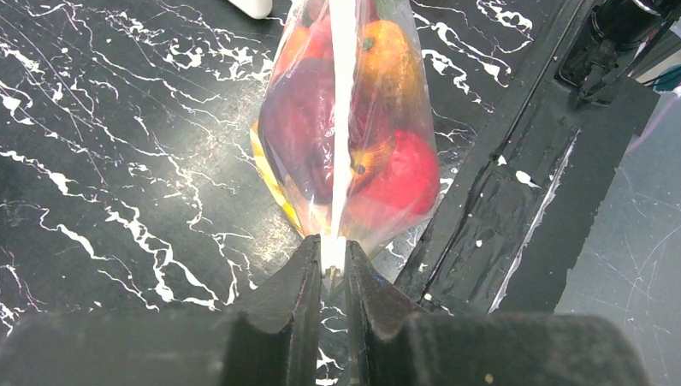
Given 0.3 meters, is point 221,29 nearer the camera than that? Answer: no
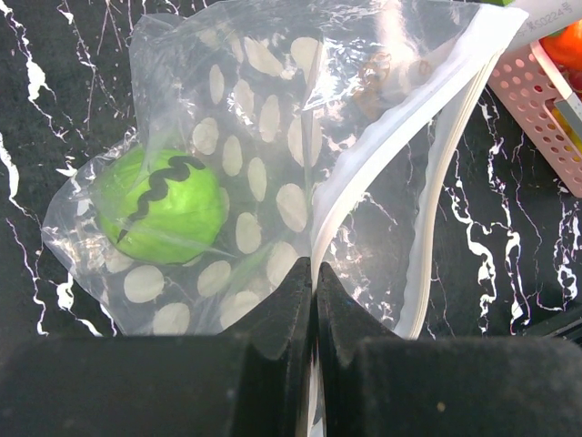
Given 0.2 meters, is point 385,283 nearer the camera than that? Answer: no
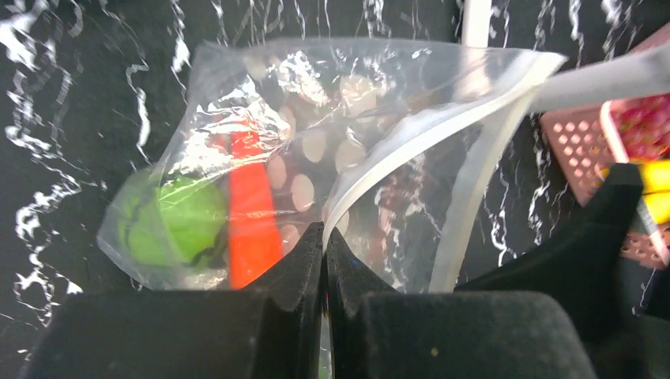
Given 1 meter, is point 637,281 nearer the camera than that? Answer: yes
